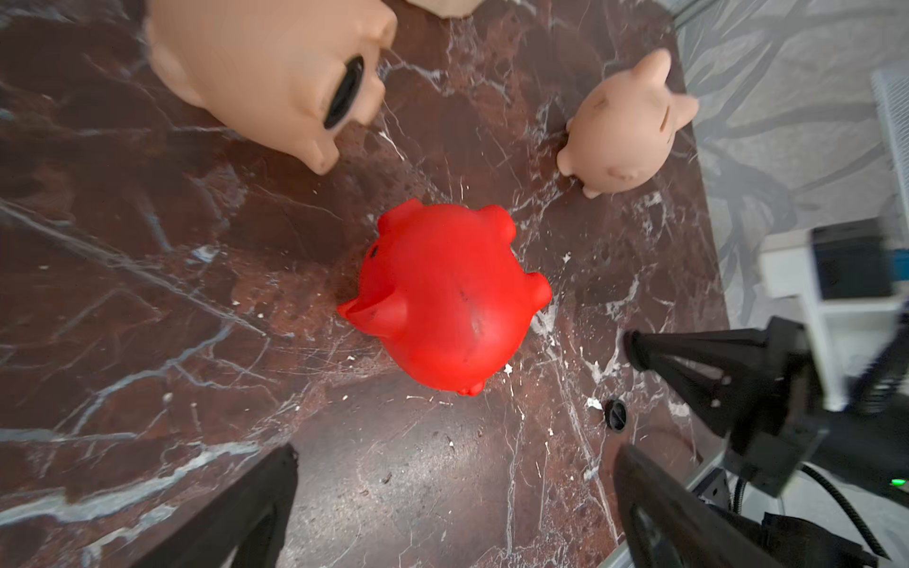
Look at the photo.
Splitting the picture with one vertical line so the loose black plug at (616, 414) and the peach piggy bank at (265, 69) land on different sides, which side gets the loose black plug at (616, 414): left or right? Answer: right
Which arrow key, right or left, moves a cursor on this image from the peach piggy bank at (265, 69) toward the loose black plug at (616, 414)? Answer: right
